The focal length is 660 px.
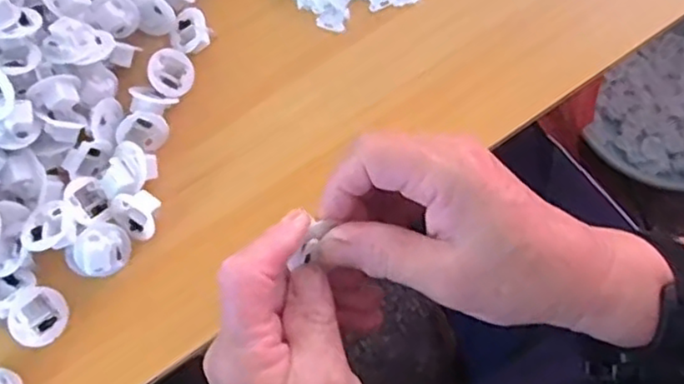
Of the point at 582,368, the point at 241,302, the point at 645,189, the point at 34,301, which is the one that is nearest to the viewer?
the point at 241,302

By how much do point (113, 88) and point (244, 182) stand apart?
0.356 ft

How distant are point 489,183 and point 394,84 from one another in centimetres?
20.7

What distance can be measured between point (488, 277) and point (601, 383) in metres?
0.09

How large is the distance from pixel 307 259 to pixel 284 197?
0.502 ft

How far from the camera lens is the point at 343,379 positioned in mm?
277

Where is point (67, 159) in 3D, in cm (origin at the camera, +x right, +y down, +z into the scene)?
(-17.5, -2.2, 41.8)

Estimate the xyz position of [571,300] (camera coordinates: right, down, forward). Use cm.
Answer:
(9.7, 4.5, 28.6)

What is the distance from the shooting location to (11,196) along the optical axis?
41.3 centimetres

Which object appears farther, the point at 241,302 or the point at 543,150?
the point at 543,150

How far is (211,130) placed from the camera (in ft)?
1.48

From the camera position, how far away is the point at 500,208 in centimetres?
27.8

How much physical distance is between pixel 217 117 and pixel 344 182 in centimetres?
19.0

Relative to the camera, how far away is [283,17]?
0.47 m

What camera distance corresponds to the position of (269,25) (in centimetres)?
46.5

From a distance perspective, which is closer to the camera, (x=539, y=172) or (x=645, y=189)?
(x=539, y=172)

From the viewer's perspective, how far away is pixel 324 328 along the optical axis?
0.29 m

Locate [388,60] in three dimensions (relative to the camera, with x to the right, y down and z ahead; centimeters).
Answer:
(3.3, -9.7, 46.9)

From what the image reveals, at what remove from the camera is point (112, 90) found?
1.425ft

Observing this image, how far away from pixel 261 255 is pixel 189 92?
0.21m

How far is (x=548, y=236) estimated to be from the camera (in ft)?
0.92

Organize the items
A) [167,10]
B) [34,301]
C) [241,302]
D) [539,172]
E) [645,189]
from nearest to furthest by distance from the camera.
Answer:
[241,302] < [34,301] < [167,10] < [539,172] < [645,189]

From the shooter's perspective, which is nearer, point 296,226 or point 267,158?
point 296,226
